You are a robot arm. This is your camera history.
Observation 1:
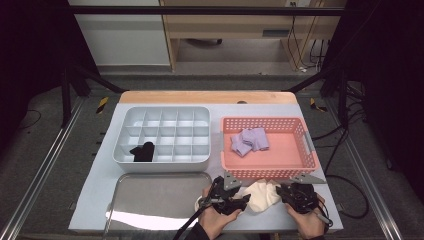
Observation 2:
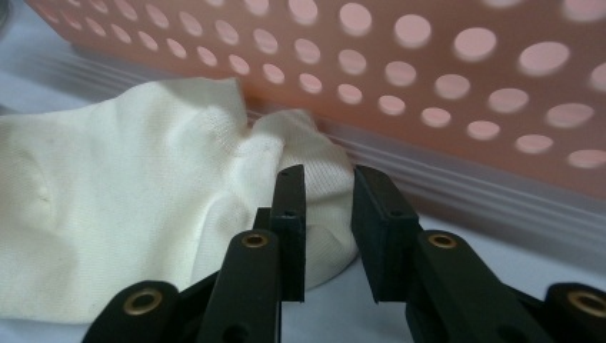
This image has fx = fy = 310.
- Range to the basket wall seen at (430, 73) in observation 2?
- Roughly 0.087 metres.
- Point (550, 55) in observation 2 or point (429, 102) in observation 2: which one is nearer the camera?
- Point (550, 55) in observation 2.
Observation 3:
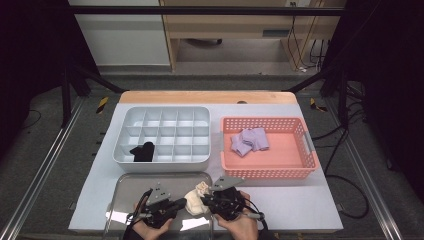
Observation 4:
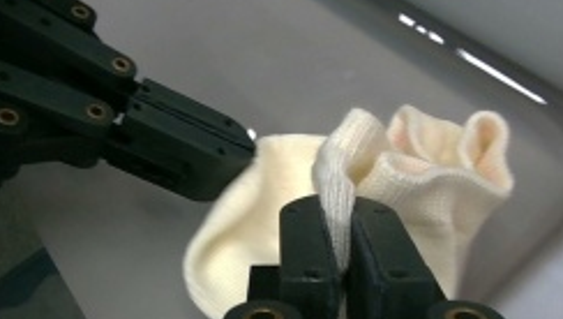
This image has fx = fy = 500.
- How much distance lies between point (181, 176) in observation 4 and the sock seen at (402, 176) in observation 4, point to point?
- Roughly 0.077 metres.
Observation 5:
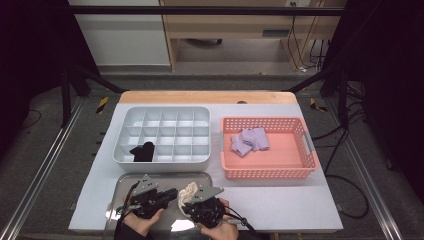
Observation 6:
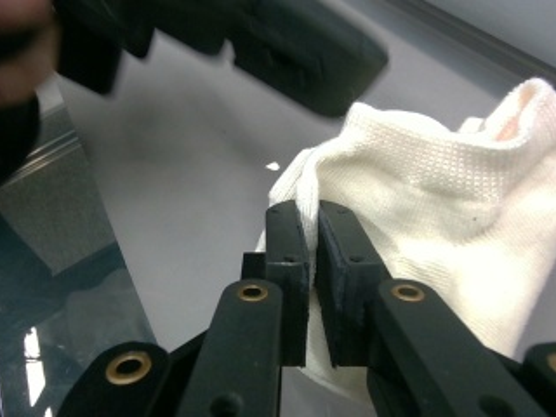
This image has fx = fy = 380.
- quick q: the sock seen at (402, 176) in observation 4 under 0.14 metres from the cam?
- Yes.
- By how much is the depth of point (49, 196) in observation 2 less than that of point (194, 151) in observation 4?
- 0.038 metres.
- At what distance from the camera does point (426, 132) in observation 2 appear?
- Roughly 0.111 metres.
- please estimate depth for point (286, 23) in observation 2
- Roughly 0.092 metres.
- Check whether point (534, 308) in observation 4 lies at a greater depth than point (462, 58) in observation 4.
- No.
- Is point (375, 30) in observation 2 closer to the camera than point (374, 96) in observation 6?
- Yes.
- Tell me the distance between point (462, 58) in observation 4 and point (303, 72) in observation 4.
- Roughly 0.064 metres.
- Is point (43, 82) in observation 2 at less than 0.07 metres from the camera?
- No.
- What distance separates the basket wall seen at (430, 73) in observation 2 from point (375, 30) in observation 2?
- Roughly 0.020 metres.
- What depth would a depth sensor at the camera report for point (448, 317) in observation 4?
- Roughly 0.067 metres.
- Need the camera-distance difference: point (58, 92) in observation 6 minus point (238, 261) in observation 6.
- Roughly 0.068 metres.
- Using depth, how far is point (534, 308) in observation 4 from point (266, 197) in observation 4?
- Roughly 0.087 metres.
